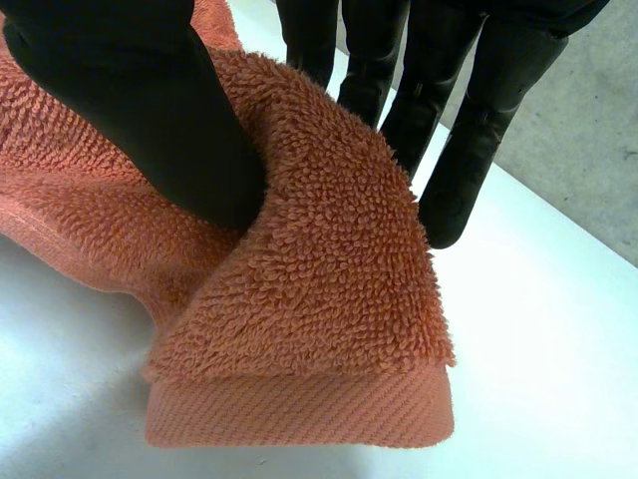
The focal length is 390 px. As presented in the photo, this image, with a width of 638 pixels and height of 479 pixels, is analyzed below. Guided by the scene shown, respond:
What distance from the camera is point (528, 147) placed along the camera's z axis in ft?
1.825

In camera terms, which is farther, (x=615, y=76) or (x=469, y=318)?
(x=615, y=76)

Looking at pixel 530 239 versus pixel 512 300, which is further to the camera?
pixel 530 239

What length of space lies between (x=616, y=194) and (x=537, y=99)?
0.538ft

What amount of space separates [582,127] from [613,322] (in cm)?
28.3

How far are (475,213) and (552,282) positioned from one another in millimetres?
100

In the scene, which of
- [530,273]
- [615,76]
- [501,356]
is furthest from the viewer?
[615,76]

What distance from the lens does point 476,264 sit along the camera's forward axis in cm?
34.0

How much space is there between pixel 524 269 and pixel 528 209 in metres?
0.168

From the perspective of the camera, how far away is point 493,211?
1.464ft

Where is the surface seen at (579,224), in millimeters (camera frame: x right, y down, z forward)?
(374, -17, 551)

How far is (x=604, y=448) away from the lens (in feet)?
0.743

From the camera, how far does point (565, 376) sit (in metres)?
0.266

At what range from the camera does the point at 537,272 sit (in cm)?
37.7

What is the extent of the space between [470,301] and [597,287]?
216 mm

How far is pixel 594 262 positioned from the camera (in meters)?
0.462

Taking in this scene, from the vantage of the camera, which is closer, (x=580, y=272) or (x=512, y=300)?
(x=512, y=300)

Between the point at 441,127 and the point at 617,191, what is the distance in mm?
248

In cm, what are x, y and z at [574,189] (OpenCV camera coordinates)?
(36.1, -6.6, 54.3)

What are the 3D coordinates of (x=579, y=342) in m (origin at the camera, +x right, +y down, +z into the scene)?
(0.209, 0.084, 0.308)

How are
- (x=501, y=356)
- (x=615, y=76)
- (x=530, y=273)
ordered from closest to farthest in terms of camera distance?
(x=501, y=356) < (x=530, y=273) < (x=615, y=76)

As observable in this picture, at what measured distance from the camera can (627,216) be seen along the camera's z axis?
52.0cm

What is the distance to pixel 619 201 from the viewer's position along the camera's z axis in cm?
52.0
